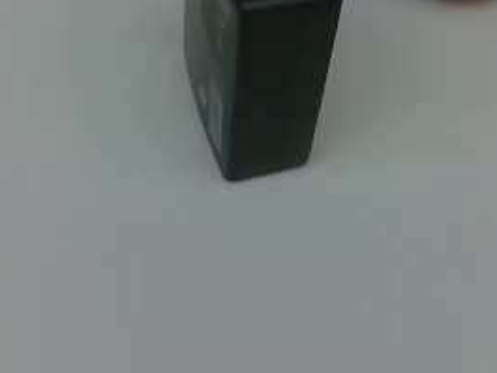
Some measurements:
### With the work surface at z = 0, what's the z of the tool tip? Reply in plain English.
The drop is 24.2 cm.

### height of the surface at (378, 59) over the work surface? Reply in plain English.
It's 0.0 cm up.

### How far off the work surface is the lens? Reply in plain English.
The camera is at 35.9 cm.

